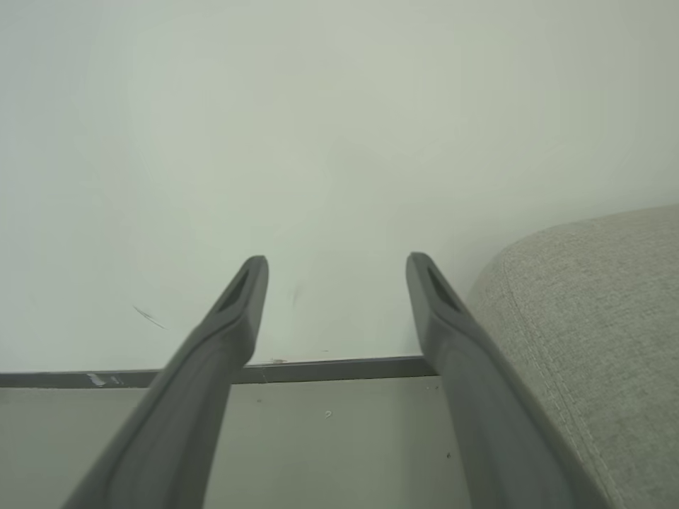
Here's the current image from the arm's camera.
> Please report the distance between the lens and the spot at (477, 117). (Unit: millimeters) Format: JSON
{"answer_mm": 346}
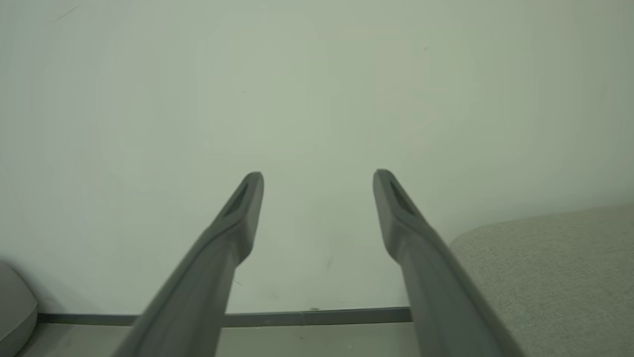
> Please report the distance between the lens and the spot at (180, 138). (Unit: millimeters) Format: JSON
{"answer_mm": 559}
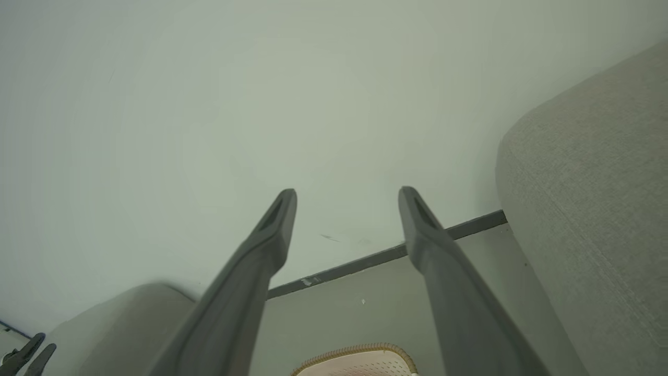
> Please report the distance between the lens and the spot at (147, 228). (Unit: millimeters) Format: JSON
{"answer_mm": 873}
